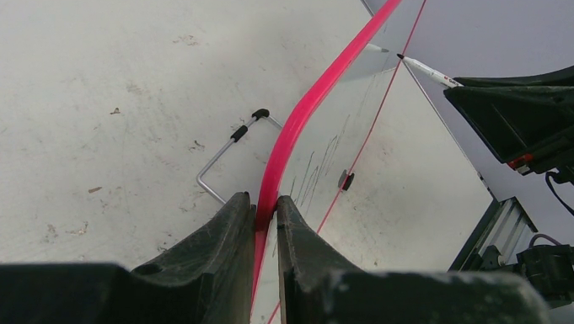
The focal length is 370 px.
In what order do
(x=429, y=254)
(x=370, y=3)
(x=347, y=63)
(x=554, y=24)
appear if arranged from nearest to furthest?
1. (x=347, y=63)
2. (x=429, y=254)
3. (x=554, y=24)
4. (x=370, y=3)

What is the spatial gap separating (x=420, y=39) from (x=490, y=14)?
0.496 ft

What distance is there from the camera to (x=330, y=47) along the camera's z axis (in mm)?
681

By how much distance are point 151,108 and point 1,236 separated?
190 mm

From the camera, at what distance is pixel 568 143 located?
306 mm

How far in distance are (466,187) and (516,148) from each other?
468mm

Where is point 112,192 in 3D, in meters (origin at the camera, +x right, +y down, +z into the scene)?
(-0.170, 0.029, 0.349)

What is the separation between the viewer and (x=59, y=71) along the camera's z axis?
1.200 feet

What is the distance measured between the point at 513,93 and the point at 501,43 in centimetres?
55.1

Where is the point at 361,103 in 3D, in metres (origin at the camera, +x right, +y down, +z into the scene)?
(0.133, -0.104, 0.659)

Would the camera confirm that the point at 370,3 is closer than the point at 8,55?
No

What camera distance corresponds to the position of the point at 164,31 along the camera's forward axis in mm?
467

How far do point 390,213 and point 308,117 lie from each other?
1.594 feet

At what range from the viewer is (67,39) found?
0.385 m

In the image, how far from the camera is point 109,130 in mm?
372

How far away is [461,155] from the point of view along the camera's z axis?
0.804 metres

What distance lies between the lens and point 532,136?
0.318 metres

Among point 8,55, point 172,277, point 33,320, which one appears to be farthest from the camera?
point 8,55

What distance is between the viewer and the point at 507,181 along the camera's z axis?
833 mm

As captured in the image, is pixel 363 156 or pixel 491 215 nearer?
pixel 363 156

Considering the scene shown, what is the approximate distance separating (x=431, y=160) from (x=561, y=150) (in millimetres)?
415

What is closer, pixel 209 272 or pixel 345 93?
pixel 209 272

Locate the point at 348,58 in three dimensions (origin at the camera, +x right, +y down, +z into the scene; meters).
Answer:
(0.028, -0.048, 0.169)
